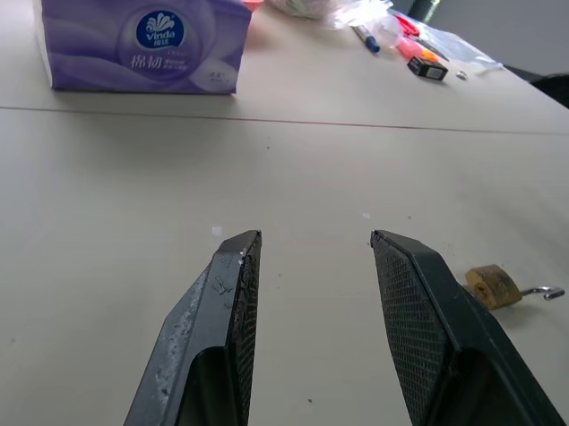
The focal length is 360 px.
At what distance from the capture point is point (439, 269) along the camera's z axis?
0.072 m

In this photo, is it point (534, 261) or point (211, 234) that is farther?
point (534, 261)

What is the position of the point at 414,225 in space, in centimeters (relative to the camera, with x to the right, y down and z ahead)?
(8.7, 0.9, 23.6)

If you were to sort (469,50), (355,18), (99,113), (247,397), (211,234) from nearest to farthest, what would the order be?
(247,397)
(211,234)
(99,113)
(355,18)
(469,50)

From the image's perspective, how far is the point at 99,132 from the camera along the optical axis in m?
0.216

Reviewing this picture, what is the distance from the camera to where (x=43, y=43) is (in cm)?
23.3

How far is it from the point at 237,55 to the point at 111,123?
0.113 metres

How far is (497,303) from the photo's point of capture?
19.9 centimetres

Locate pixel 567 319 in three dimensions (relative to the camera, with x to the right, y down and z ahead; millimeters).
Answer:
(174, 65, 213)

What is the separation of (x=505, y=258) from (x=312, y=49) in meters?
0.320

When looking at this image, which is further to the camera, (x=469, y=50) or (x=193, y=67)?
(x=469, y=50)

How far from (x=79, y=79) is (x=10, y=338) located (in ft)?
0.610

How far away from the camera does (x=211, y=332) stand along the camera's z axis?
6.2 centimetres

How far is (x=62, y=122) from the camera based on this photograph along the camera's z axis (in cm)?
21.4

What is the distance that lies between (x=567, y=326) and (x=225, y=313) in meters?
0.237

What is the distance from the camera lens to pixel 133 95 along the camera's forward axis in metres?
0.258

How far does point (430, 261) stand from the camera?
7.4 centimetres

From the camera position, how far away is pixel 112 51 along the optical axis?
0.238m

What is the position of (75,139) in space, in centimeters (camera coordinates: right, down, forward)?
(-12.4, -4.4, 20.7)

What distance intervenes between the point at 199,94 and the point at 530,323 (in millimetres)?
279

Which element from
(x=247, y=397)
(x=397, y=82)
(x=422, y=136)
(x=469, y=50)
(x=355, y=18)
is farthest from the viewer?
(x=469, y=50)

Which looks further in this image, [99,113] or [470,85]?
[470,85]

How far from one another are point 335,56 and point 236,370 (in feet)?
1.436
